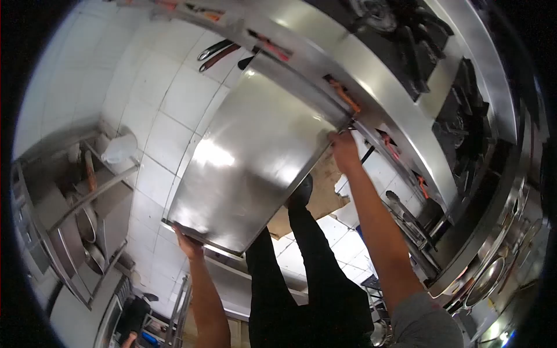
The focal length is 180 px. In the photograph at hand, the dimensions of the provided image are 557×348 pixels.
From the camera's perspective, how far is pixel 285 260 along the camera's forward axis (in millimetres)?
1329

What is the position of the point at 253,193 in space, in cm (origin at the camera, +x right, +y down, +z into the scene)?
(-9.2, 3.3, 57.2)

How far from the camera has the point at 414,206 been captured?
106.8 cm

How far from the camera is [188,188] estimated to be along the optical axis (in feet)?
1.610

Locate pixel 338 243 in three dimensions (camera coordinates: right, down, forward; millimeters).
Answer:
(408, 439, 1205)

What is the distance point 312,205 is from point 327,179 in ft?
0.558

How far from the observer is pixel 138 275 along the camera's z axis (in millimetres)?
1161

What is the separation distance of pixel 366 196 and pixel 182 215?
557 mm

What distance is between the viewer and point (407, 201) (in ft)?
3.540

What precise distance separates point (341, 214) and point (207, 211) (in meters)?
0.848

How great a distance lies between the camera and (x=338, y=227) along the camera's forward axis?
114.7 cm

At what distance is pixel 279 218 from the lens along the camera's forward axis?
127.7 cm

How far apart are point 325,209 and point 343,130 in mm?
648

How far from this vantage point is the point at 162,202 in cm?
98.6

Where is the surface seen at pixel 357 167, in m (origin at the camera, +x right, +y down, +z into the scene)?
(0.180, -0.037, 0.394)

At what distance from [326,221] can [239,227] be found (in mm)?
691

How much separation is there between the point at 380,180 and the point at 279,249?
0.827 metres

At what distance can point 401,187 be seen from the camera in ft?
3.408
